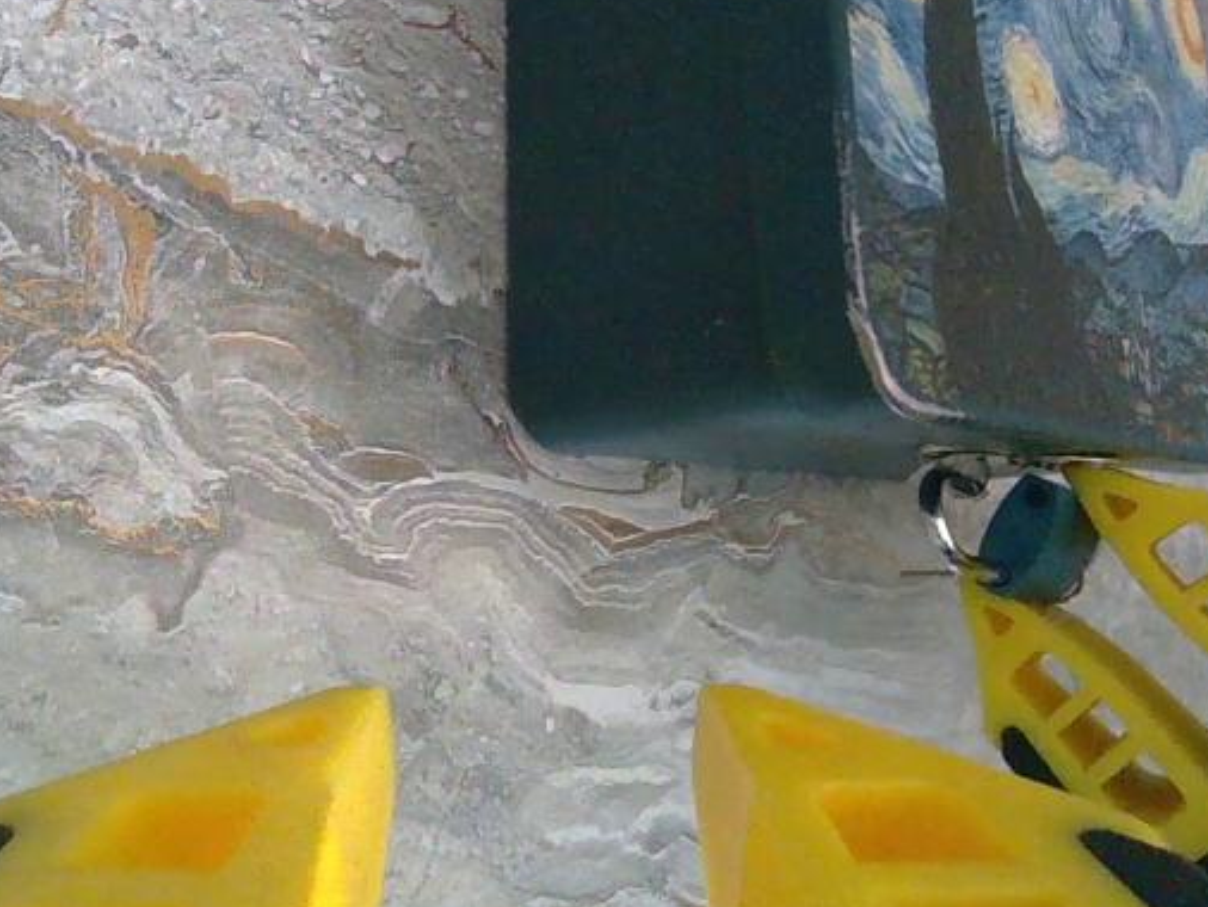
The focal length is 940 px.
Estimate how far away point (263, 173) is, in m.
0.150
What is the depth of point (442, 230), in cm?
17.1
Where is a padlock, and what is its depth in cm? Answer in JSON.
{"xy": [1039, 540], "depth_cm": 17.9}
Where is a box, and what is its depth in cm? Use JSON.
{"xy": [865, 180], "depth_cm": 12.4}
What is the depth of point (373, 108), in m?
0.165
